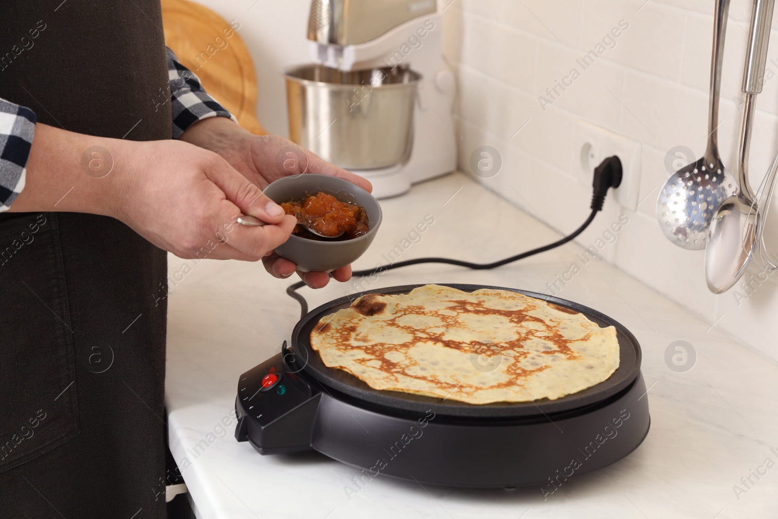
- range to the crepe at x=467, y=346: 101.0 centimetres
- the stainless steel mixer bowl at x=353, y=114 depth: 160.5 centimetres
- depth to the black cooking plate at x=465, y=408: 90.4 centimetres
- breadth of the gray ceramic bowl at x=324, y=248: 10.7 centimetres
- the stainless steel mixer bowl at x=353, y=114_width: 18.5 centimetres
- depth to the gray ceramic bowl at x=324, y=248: 104.3 centimetres
